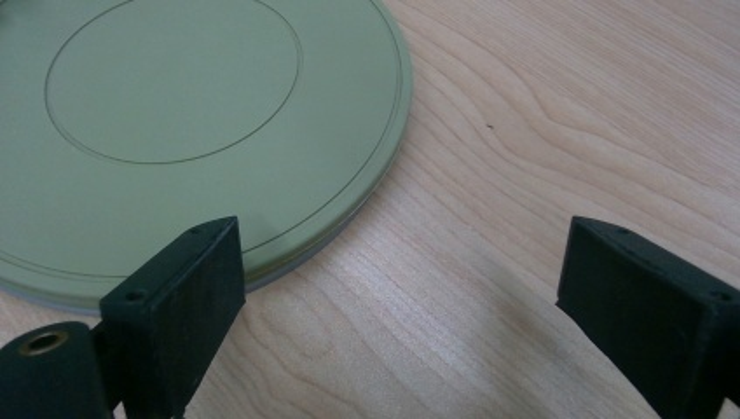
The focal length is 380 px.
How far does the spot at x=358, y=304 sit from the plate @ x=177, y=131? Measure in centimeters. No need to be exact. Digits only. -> 8
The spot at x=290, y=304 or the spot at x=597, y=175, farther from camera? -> spot at x=597, y=175
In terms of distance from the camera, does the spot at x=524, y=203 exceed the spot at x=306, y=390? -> Yep.
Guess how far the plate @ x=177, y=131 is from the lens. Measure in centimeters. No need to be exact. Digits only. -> 13
